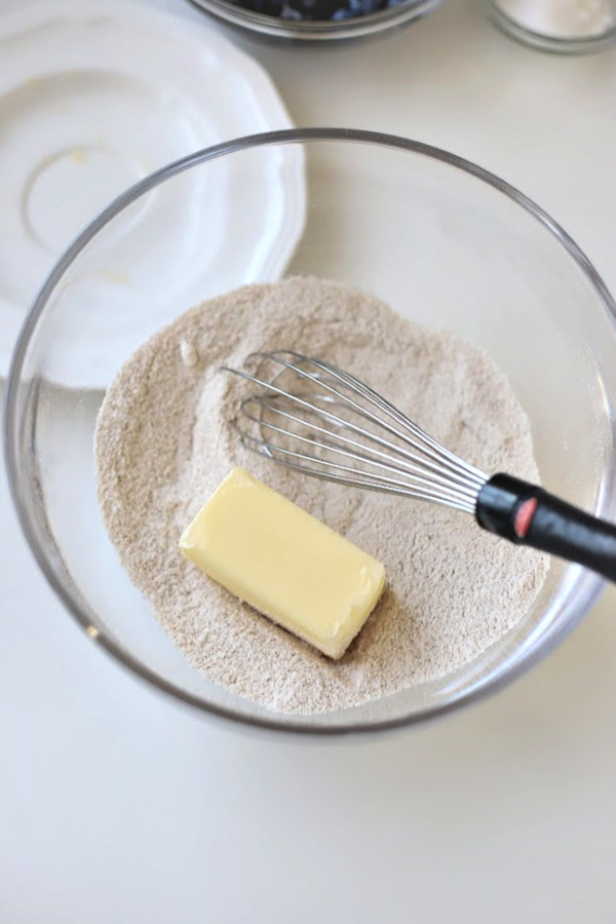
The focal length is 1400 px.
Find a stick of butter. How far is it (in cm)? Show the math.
Pixel: (284, 563)
Endpoints: (202, 507), (367, 618)
Apparent span = √((367 − 202)² + (618 − 507)²) = 199 px
Real span ≈ 7.6 cm
Distance = focal length × real span / apparent span = 1400 × 7.6 / 199 = 53.5 cm
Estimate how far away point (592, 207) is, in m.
0.642
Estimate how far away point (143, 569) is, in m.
0.558
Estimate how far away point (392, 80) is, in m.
0.662
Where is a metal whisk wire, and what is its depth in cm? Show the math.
Pixel: (346, 432)
Endpoints: (227, 371), (477, 494)
Apparent span = √((477 − 227)² + (494 − 371)²) = 279 px
Real span ≈ 11.6 cm
Distance = focal length × real span / apparent span = 1400 × 11.6 / 279 = 58.2 cm
